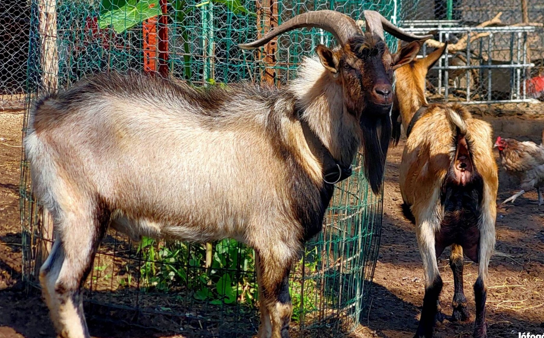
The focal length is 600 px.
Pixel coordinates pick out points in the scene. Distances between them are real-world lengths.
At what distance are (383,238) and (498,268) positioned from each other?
4.06 ft

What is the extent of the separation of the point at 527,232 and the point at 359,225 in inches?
123

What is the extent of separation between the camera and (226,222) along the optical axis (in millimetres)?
3747

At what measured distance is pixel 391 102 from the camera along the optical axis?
3.50 meters

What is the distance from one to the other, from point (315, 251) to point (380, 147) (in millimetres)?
1465

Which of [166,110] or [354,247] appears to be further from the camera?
[354,247]

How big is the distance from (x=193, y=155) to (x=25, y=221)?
184 cm

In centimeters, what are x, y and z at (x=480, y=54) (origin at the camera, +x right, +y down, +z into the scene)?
(412, -227, 1188)

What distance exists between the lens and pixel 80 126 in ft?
12.1

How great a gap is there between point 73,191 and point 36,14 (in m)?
1.93

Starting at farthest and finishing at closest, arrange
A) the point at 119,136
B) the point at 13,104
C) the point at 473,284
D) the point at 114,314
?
the point at 13,104
the point at 473,284
the point at 114,314
the point at 119,136

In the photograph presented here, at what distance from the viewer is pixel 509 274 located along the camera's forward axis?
574 centimetres

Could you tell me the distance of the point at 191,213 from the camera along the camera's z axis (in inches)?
146

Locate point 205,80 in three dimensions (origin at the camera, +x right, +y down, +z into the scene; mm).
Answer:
(-492, -654, 4465)

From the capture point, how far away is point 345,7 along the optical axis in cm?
480

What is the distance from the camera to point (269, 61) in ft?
14.6

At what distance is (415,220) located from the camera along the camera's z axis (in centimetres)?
469

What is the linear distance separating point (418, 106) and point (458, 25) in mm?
8218

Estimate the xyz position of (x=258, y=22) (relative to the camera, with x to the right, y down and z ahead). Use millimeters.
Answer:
(-93, -1047, 4297)

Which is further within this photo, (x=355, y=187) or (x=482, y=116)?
(x=482, y=116)

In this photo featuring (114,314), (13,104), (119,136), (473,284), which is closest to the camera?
(119,136)

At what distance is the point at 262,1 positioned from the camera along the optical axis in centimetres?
430

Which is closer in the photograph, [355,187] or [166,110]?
[166,110]
